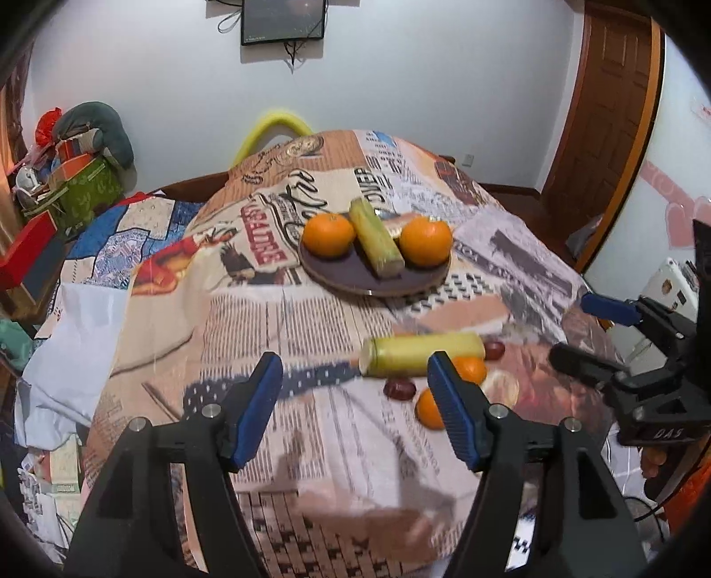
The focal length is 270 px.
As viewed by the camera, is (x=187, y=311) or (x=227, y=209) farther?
(x=227, y=209)

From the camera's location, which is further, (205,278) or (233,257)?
(233,257)

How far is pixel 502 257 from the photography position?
0.369 meters

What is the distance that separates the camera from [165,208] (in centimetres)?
72.4

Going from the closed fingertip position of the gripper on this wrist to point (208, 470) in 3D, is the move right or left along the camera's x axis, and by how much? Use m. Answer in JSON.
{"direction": "left", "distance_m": 0.036}

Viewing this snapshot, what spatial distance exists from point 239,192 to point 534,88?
6.875ft

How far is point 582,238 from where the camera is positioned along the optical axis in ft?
4.265

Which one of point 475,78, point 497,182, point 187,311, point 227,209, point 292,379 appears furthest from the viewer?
point 497,182

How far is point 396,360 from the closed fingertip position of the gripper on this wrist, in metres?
0.099

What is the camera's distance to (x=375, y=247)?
0.999 feet

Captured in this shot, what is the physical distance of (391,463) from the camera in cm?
17.1

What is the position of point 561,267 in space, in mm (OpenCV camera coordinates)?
(372, -35, 396)

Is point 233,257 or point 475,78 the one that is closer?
point 233,257

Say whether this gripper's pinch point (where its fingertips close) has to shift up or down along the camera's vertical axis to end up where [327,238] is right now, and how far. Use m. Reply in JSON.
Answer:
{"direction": "up", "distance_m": 0.092}

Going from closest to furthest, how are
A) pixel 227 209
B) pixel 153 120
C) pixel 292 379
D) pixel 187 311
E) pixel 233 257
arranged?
pixel 292 379 → pixel 187 311 → pixel 233 257 → pixel 227 209 → pixel 153 120

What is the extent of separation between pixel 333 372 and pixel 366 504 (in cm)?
11.8

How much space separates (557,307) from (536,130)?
6.790 feet

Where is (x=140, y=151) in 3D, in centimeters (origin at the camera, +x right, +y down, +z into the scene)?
(-121.5, -75.9, 103.2)

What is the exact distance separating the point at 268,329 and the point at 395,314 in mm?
132

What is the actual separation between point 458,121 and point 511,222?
54.76 inches

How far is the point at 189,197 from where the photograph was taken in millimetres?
793

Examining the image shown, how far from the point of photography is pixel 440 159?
67.7cm

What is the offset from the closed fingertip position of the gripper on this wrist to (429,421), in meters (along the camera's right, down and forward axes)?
(0.057, 0.069, 0.058)

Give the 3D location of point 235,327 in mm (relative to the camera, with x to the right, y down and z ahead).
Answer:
(-119, 39, 248)

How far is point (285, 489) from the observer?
0.150m

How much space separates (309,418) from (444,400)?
14.0 cm

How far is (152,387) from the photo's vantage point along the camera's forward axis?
210 millimetres
